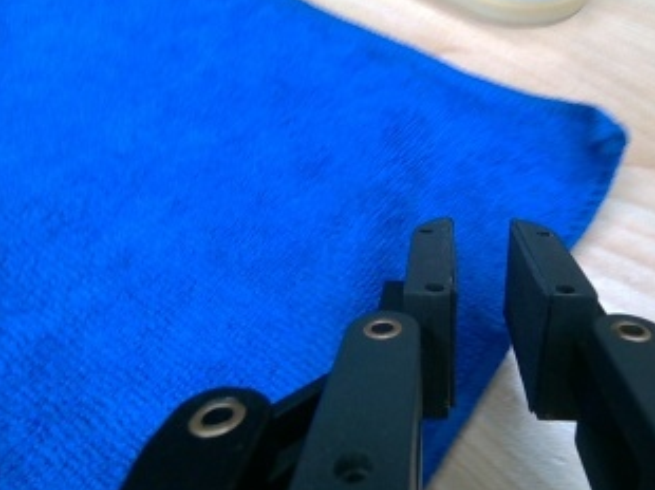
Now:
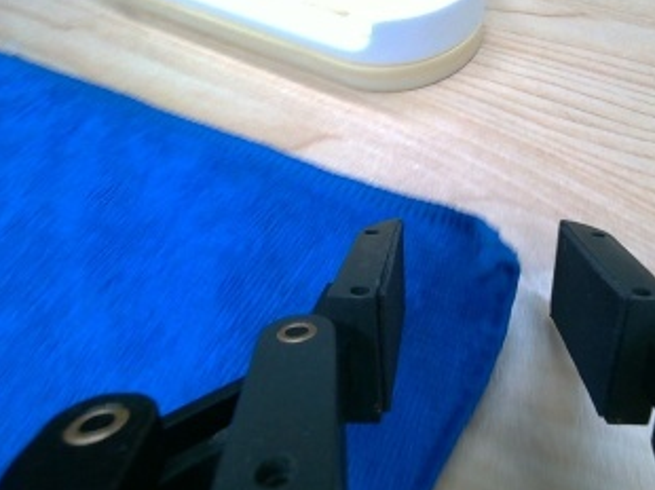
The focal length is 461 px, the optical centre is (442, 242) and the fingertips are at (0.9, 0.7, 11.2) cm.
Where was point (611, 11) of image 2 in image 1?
out of view
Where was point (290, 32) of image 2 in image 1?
out of view
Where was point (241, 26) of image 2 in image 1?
out of view
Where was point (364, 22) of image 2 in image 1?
out of view
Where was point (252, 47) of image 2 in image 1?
out of view
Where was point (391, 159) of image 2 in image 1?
[511, 73]
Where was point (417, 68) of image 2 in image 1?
[536, 8]
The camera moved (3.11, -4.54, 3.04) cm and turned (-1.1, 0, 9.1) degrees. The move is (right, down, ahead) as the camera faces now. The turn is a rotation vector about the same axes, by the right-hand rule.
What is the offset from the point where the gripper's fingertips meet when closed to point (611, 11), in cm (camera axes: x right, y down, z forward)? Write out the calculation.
Match in image 1: out of view, so can't triangulate
Depth by eye: about 17.8 cm
Right of the camera = (x - centre x) * depth / focal length = (611 - 442) * 17.8 / 461 = 6.5 cm
Down from the camera = (y - centre y) * depth / focal length = (11 - 242) * 17.8 / 461 = -8.9 cm
From the fingertips = (right, down, depth) - fingertips = (6.5, -8.9, 17.8) - (0.9, 0.7, 11.2) = (5.6, -9.6, 6.6) cm
If I closed now, would that point be between the fingertips? no
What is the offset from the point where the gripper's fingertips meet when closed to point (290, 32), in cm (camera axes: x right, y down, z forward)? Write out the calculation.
Match in image 1: out of view, so can't triangulate
Depth by eye: about 15.5 cm
Right of the camera = (x - centre x) * depth / focal length = (290 - 442) * 15.5 / 461 = -5.1 cm
Down from the camera = (y - centre y) * depth / focal length = (32 - 242) * 15.5 / 461 = -7.1 cm
From the fingertips = (right, down, depth) - fingertips = (-5.1, -7.1, 15.5) - (0.9, 0.7, 11.2) = (-6.0, -7.8, 4.3) cm
If I closed now, would that point be between the fingertips? no
